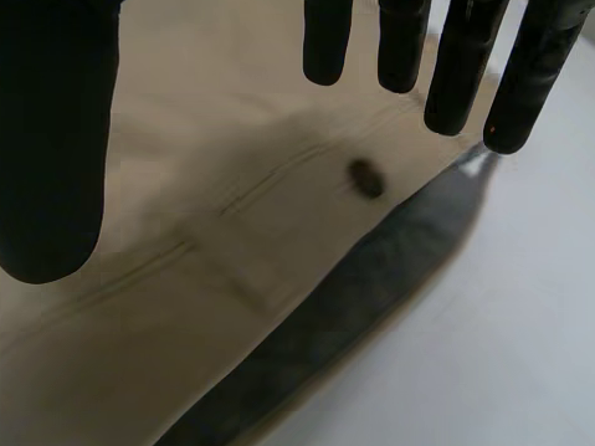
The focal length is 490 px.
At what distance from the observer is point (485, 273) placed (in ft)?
0.80

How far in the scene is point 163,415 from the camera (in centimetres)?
15.5

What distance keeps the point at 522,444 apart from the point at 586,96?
0.40m

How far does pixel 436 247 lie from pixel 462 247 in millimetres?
17

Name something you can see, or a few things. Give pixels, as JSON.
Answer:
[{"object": "waistband", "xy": [282, 270]}, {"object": "button", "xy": [362, 178]}]

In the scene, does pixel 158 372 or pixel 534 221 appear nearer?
pixel 158 372

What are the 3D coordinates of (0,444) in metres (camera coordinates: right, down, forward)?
(-0.083, 0.062, 0.139)

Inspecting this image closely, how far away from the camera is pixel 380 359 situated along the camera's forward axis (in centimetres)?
19.1

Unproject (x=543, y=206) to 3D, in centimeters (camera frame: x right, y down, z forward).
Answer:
(15.4, -1.0, 30.1)

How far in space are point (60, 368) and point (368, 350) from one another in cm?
10.9

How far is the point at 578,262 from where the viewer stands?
27.6 centimetres

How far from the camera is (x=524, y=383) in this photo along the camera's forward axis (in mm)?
206

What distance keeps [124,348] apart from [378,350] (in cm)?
9.5

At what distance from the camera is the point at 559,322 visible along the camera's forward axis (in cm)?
23.8

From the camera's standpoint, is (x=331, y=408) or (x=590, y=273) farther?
(x=590, y=273)

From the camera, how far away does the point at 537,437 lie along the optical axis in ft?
0.63

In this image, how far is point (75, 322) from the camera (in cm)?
16.4

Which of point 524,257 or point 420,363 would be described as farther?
point 524,257
